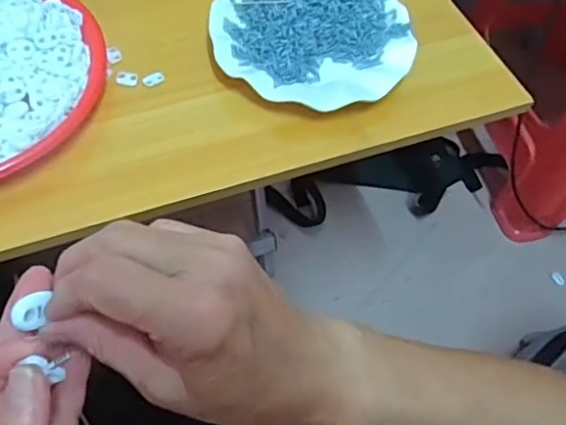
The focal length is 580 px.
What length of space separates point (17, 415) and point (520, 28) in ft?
2.965

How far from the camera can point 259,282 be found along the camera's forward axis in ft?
0.811

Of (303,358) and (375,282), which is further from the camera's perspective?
(375,282)

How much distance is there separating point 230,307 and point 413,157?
808mm

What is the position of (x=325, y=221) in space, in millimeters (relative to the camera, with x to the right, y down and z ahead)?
(70, 13, 979)

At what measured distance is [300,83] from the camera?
499 mm

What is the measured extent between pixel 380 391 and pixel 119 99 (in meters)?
0.325

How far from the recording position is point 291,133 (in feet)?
1.639

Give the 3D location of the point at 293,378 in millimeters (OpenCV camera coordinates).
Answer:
(4, 69, 255)

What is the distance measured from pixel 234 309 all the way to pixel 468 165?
35.09 inches

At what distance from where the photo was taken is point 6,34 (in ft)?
1.509

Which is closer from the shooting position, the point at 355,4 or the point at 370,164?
the point at 355,4

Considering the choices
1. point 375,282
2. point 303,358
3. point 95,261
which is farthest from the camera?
point 375,282

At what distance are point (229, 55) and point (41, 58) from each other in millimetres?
158

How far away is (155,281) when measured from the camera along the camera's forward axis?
0.227 meters

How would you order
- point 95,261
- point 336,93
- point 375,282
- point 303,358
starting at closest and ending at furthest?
point 95,261, point 303,358, point 336,93, point 375,282

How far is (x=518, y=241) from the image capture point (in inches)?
40.21

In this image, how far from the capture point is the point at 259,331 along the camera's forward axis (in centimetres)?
23.8

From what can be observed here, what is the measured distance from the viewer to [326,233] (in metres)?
0.956

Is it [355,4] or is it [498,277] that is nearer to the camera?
[355,4]

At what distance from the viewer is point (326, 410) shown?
0.883 feet

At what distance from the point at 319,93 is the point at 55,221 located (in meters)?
0.246

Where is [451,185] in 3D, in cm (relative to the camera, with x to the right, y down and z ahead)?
(29.7, -5.0, 104.3)
